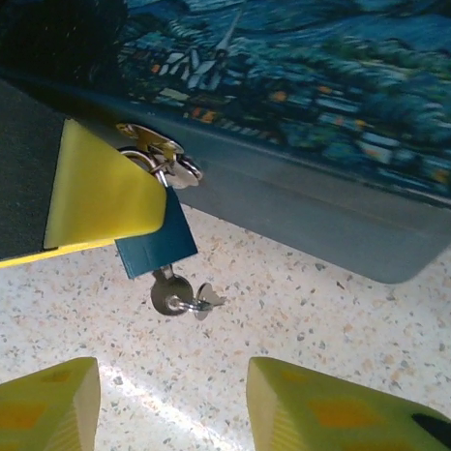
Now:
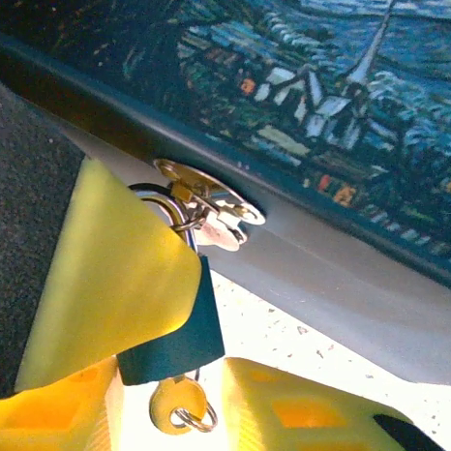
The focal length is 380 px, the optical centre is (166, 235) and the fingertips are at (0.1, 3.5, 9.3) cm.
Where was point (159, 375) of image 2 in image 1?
[150, 265]
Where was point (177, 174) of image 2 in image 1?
[134, 133]
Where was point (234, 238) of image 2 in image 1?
[193, 175]
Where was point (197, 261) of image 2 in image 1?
[161, 187]
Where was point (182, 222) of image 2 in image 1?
[153, 167]
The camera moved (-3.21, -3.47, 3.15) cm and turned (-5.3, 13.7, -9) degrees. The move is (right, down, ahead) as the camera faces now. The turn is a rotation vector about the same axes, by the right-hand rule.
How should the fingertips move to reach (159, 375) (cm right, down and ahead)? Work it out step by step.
In image 1: (150, 265)
Lens distortion: small
With the camera's turn undone = (150, 265) rotated by (5.3, -13.7, 9) degrees = (55, 220)
Shift in y = 220 - 375 = -155 px
Pixels from centre = 220 - 235 = -15 px
Depth = (focal length × move down - pixels from centre × move ahead) / shift = (380 × (-3.47) - (-15) × 3.15) / (-155) = (-1318.6 - (-47.25)) / (-155) = -1271.35 / (-155) = 8.2 cm
Right of the camera = (x - centre x) × depth / focal length = (159 - 166) × 8.2 / 380 = -0.2 cm
Down from the camera = (y - centre y) × depth / focal length = (375 - 235) × 8.2 / 380 = 3.0 cm
From the fingertips = (right, down, depth) - fingertips = (-0.2, 3.0, 8.2) - (0.1, 3.5, 9.3) = (-0.3, -0.5, -1.1) cm
Between the fingers? yes
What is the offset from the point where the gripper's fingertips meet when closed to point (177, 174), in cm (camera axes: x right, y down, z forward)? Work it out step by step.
In image 1: (134, 133)
Lens distortion: small
With the camera's turn undone = (134, 133) rotated by (5.3, -13.7, 9) degrees = (58, 77)
Shift in x = 58 - 177 = -119 px
Pixels from centre = 58 - 166 = -108 px
Depth = (focal length × move right - pixels from centre × move ahead) / shift = (380 × (-3.21) - (-108) × 3.15) / (-119) = (-1219.8 - (-340.2)) / (-119) = -879.6 / (-119) = 7.4 cm
Right of the camera = (x - centre x) × depth / focal length = (177 - 166) × 7.4 / 380 = 0.2 cm
Down from the camera = (y - centre y) × depth / focal length = (174 - 235) × 7.4 / 380 = -1.2 cm
From the fingertips = (right, down, depth) - fingertips = (0.2, -1.2, 7.4) - (0.1, 3.5, 9.3) = (0.1, -4.7, -1.9) cm
Between the fingers? no
